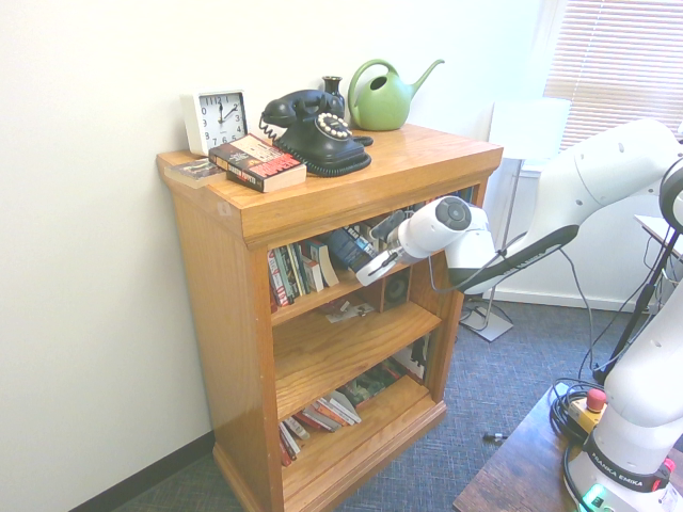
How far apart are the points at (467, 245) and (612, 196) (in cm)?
25.2
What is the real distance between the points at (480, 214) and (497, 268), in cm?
12.3
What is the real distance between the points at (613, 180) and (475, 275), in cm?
27.2
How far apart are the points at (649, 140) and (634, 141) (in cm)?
1.7
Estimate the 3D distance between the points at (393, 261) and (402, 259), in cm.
2.3
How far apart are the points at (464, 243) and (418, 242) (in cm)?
9.1
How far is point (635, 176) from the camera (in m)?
0.61
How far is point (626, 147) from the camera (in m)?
0.60
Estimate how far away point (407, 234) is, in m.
0.84
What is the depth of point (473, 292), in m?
0.84
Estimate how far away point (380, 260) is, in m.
0.88
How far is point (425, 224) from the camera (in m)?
0.79
